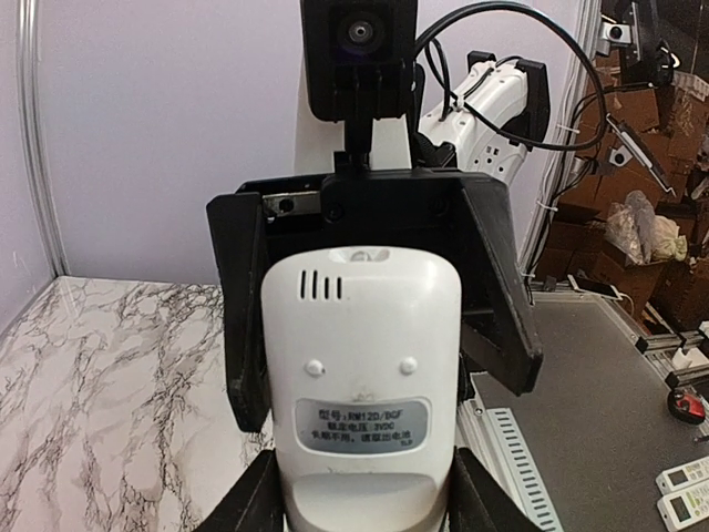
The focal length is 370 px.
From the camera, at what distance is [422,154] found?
0.887 feet

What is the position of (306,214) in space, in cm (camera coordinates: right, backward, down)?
(-2.1, -14.2, -2.3)

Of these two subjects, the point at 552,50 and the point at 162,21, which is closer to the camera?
the point at 162,21

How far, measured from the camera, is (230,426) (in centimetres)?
41.1

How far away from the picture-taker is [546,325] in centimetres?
66.3

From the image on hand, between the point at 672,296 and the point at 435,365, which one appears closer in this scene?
the point at 435,365

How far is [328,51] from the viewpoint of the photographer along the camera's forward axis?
0.108 m

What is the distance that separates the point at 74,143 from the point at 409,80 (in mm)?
722

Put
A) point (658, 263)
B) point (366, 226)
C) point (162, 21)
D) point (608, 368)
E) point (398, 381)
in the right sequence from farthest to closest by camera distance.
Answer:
1. point (658, 263)
2. point (608, 368)
3. point (162, 21)
4. point (366, 226)
5. point (398, 381)

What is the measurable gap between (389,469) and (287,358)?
0.107ft

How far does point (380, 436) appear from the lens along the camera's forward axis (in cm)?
7.2

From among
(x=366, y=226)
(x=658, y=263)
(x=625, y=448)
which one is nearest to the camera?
(x=366, y=226)

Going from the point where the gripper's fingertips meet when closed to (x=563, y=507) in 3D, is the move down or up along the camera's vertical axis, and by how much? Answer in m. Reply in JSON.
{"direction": "down", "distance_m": 0.221}

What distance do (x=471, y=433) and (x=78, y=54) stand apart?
88.4 centimetres

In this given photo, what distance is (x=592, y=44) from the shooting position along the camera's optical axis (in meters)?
0.497

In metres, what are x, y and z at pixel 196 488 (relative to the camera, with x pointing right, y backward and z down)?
(-0.177, -0.330, 0.229)

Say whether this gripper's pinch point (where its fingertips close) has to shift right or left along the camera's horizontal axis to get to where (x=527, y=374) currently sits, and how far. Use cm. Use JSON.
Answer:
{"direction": "right", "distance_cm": 4.0}

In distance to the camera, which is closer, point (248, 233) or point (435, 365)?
point (435, 365)

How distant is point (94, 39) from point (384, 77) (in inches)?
26.59

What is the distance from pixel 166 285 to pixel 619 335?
0.921 metres

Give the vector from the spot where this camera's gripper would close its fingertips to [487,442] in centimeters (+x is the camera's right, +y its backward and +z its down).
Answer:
(16.0, -33.2, 16.1)

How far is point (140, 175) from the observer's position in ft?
1.932

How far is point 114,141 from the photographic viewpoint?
1.808ft

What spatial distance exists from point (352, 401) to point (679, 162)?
3.133 m

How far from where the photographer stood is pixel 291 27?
19.48 inches

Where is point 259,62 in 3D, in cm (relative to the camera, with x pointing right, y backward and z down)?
(-16.4, -52.1, -33.9)

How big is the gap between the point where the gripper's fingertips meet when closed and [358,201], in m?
0.093
